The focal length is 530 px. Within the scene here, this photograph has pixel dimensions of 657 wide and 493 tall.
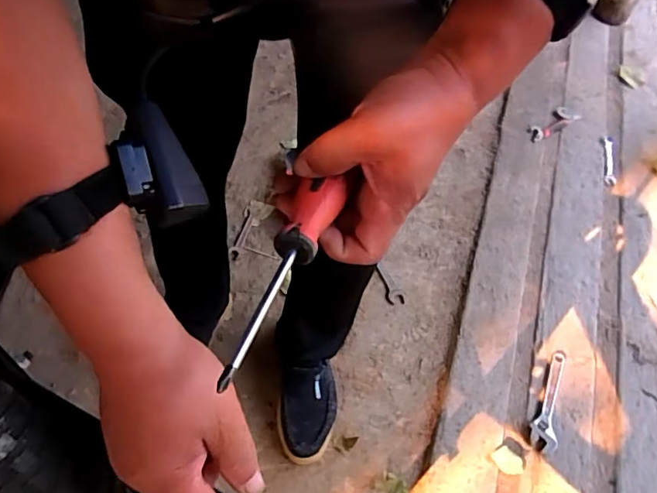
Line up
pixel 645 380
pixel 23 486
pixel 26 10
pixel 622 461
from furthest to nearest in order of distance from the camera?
pixel 645 380, pixel 622 461, pixel 23 486, pixel 26 10

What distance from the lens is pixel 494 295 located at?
1098mm

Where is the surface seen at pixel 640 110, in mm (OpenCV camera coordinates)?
(836, -365, 1474)

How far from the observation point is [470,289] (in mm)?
1103

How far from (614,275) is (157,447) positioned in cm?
112.0

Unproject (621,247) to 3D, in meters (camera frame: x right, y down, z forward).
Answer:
(0.642, 0.003, 1.197)

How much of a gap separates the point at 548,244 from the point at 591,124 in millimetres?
444

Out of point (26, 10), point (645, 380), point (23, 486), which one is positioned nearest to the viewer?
point (26, 10)

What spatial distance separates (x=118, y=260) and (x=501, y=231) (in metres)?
1.04

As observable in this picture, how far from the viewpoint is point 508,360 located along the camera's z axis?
1018 millimetres

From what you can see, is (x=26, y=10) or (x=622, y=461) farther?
(x=622, y=461)

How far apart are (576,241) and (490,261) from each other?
210 millimetres

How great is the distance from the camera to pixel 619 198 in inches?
50.53

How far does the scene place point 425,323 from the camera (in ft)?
3.52

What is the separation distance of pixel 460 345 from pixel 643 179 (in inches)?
26.73

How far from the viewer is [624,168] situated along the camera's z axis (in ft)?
4.39

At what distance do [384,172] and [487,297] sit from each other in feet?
2.72

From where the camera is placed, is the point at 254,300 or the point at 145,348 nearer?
the point at 145,348

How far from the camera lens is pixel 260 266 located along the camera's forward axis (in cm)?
112.2

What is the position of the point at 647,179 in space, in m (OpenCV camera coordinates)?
(0.763, -0.159, 1.312)

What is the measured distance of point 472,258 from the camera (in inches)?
45.30

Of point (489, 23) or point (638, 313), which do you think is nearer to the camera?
point (489, 23)

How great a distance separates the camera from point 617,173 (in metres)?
1.32
